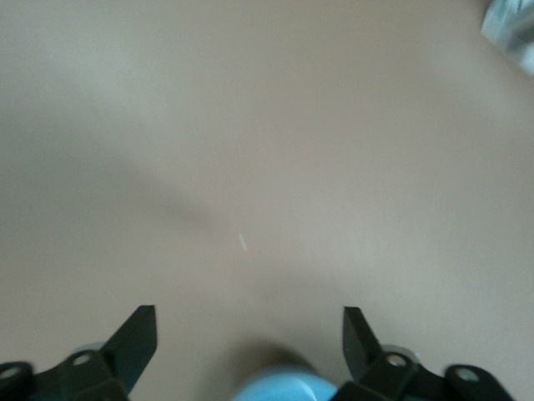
What's the along-axis gap between the gripper tips and the blue bowl at <279, 388>? A rough figure will do. Reply in plain English.
=> Around 12 centimeters forward.
What left-right and up-down translation of the end effector aligns it with the blue bowl at <279, 388>, leaving depth alone? A rough figure will do. Reply in plain English.
=> Just 2 centimeters right and 12 centimeters down.
